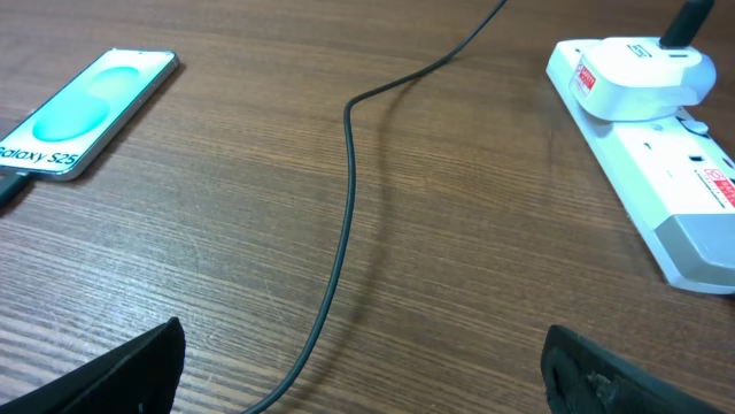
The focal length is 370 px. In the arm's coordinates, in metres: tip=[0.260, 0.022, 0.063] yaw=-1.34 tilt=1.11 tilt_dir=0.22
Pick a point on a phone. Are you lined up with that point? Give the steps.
Phone: pixel (52, 145)
Where the gripper would land if lowered vertically: (361, 406)
Gap right in the picture ≈ -0.203 m
Gap up in the picture ≈ 0.148 m
Picture right, in the arm's axes = (cos(yaw), sin(yaw)) = (cos(-1.34), sin(-1.34)) = (0.229, -0.973)
Picture up, in the arm's axes = (-sin(yaw), cos(yaw)) = (0.973, 0.229)
Move = gap right · picture right + gap up · picture up = -0.203 · (0.229, -0.973) + 0.148 · (0.973, 0.229) = (0.098, 0.231) m
Target = tip + move = (0.260, 0.022) + (0.098, 0.231) = (0.358, 0.253) m
Length of the move = √(0.098² + 0.231²) = 0.251 m
Lined up (within 0.02 m)? 0.251 ≥ 0.02, so no
